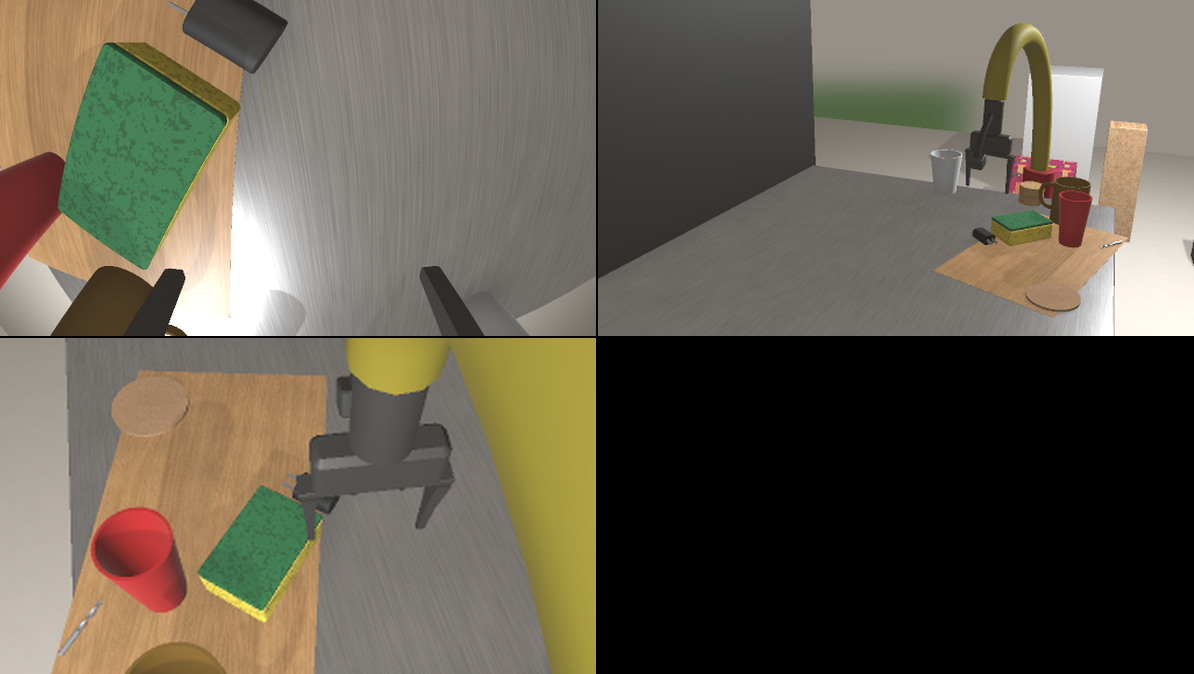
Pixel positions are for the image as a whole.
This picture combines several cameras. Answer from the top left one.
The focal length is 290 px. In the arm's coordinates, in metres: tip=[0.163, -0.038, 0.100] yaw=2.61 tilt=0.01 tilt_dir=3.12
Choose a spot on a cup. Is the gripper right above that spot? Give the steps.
Cup: pixel (27, 207)
Spot straight below the gripper: (299, 178)
Offset right in the picture ≈ -0.165 m
Offset up in the picture ≈ 0.006 m (measured parallel to the ground, though from here the point appears below the landing spot)
Picture right, in the arm's axes = (cos(yaw), sin(yaw)) = (cos(2.61), sin(2.61)) = (-0.862, 0.507)
Picture up, in the arm's axes = (-sin(yaw), cos(yaw)) = (-0.507, -0.862)
Move = offset right * picture right + offset up * picture up = -0.165 * (-0.862, 0.507) + 0.006 * (-0.507, -0.862) = (0.139, -0.089) m
New position = tip + move = (0.163, -0.038) + (0.139, -0.089) = (0.302, -0.127) m
Length of the move = sqrt(0.139^2 + (-0.089)^2) = 0.165 m
Lined up (within 0.02 m)? 0.165 >= 0.02, so no
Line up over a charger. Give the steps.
Charger: pixel (234, 29)
Spot straight below the gripper: (299, 178)
Offset right in the picture ≈ -0.029 m
Offset up in the picture ≈ 0.085 m
Picture right, in the arm's axes = (cos(yaw), sin(yaw)) = (cos(2.61), sin(2.61)) = (-0.862, 0.507)
Picture up, in the arm's axes = (-sin(yaw), cos(yaw)) = (-0.507, -0.862)
Move = offset right * picture right + offset up * picture up = -0.029 * (-0.862, 0.507) + 0.085 * (-0.507, -0.862) = (-0.018, -0.088) m
New position = tip + move = (0.163, -0.038) + (-0.018, -0.088) = (0.145, -0.126) m
Length of the move = sqrt((-0.018)^2 + (-0.088)^2) = 0.090 m
Lined up before the move (within 0.02 m)? 0.090 >= 0.02, so no
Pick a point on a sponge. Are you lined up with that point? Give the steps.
Sponge: pixel (140, 147)
Spot straight below the gripper: (299, 178)
Offset right in the picture ≈ -0.075 m
Offset up in the picture ≈ 0.035 m
Picture right, in the arm's axes = (cos(yaw), sin(yaw)) = (cos(2.61), sin(2.61)) = (-0.862, 0.507)
Picture up, in the arm's axes = (-sin(yaw), cos(yaw)) = (-0.507, -0.862)
Move = offset right * picture right + offset up * picture up = -0.075 * (-0.862, 0.507) + 0.035 * (-0.507, -0.862) = (0.047, -0.068) m
New position = tip + move = (0.163, -0.038) + (0.047, -0.068) = (0.210, -0.106) m
Length of the move = sqrt(0.047^2 + (-0.068)^2) = 0.083 m
Lined up (within 0.02 m)? 0.083 >= 0.02, so no
